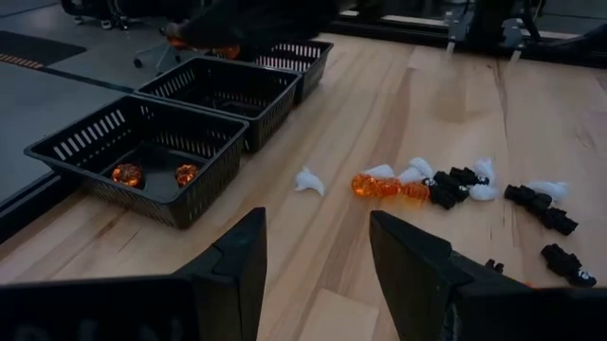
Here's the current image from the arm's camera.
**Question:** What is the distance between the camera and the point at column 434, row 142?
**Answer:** Around 343 mm

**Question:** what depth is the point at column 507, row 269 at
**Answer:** Around 223 mm

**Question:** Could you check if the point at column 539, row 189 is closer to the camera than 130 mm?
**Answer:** No

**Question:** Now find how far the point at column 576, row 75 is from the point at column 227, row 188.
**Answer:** Around 549 mm

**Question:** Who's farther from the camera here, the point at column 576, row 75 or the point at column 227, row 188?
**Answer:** The point at column 576, row 75

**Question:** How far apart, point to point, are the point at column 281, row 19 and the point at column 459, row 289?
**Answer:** Around 170 mm

